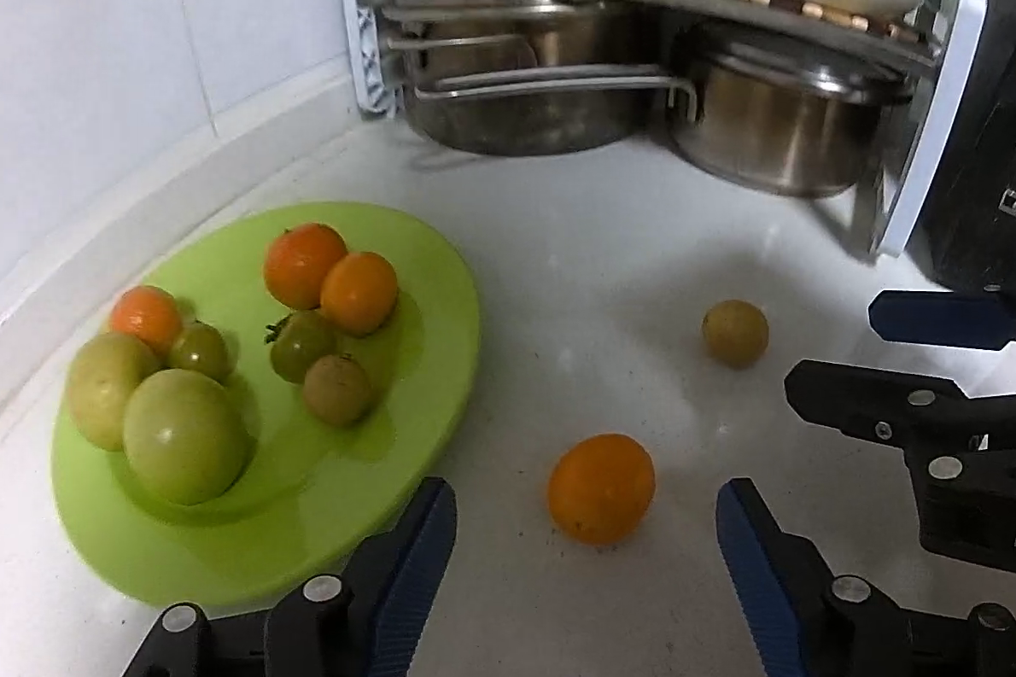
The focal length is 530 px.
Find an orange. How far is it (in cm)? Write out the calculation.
Position in the image: (603, 480)
Opposite edges: (568, 534), (635, 441)
Size in pixels = sqrt((635 - 568)^2 + (534 - 441)^2) = 115 px
Actual size: about 3.5 cm
Distance from the camera = focal length * actual size / size in pixels = 530 * 3.5 / 115 = 16.1 cm
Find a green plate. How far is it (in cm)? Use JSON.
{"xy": [318, 487], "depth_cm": 15.9}
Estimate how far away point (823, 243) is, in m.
0.287
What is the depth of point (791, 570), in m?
0.078
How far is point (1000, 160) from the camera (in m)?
0.206
